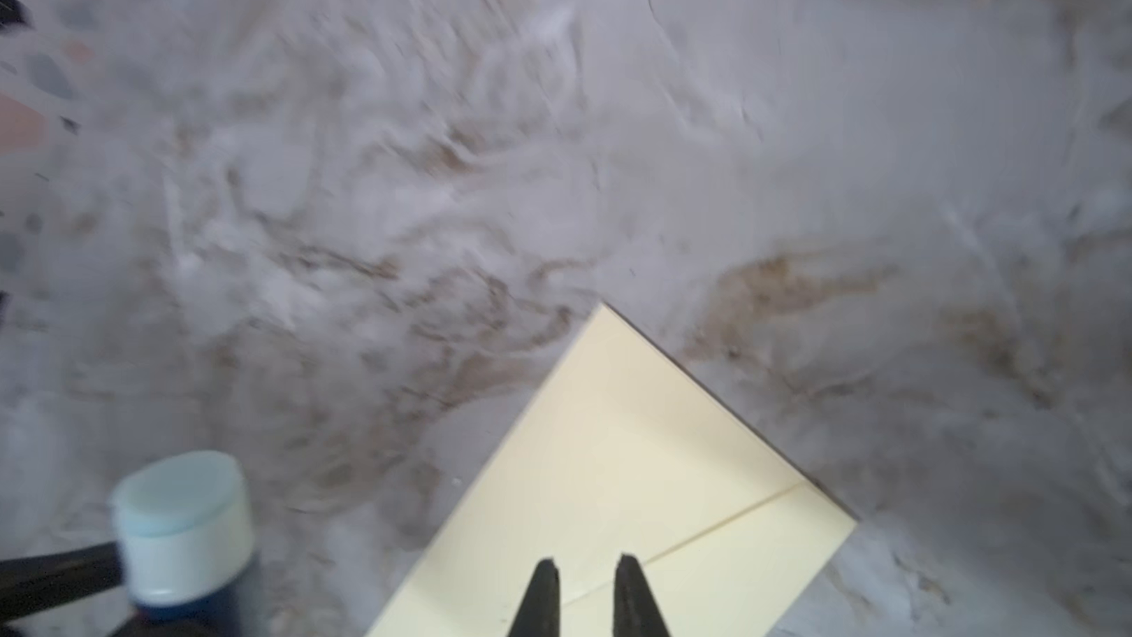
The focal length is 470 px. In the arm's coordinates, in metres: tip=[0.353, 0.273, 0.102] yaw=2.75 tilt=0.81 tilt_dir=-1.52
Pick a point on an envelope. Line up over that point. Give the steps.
Envelope: pixel (627, 465)
Spot straight below the gripper: (676, 522)
Offset right in the image ≈ -0.017 m
Offset up in the image ≈ 0.018 m
Image right, in the arm's axes = (cos(yaw), sin(yaw)) = (cos(2.75), sin(2.75)) = (-0.924, 0.382)
Image up, in the arm's axes = (-sin(yaw), cos(yaw)) = (-0.382, -0.924)
Move = offset right × image right + offset up × image up = -0.017 × (-0.924, 0.382) + 0.018 × (-0.382, -0.924) = (0.009, -0.023) m
New position = tip + move = (0.353, 0.273) + (0.009, -0.023) = (0.362, 0.250) m
Length of the move = √(0.009² + (-0.023)²) = 0.025 m
Lined up to begin with (within 0.02 m)? 0.025 ≥ 0.02, so no
